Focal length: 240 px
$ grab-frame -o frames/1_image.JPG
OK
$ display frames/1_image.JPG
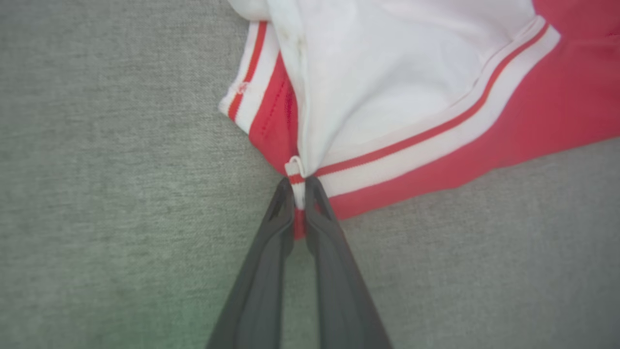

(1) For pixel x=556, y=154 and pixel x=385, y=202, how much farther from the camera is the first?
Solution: The gap is 2.0 cm.
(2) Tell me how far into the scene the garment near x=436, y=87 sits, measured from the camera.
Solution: I'd estimate 11.1 cm.
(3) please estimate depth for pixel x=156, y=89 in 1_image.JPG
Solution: Somewhere near 10.0 cm.
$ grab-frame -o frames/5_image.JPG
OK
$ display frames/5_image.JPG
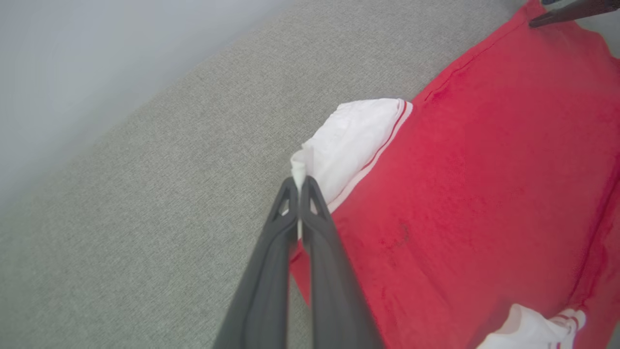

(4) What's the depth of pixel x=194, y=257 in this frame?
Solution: It's 20.5 cm away.
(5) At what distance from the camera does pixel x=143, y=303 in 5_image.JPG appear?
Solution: Estimated at 19.4 cm.
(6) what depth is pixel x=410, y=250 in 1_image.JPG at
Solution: It's about 10.7 cm away.
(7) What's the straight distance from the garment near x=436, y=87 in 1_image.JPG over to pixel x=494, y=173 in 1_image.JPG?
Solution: 5.4 cm
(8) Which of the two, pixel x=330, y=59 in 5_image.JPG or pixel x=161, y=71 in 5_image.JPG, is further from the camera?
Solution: Pixel x=161, y=71 in 5_image.JPG is deeper.
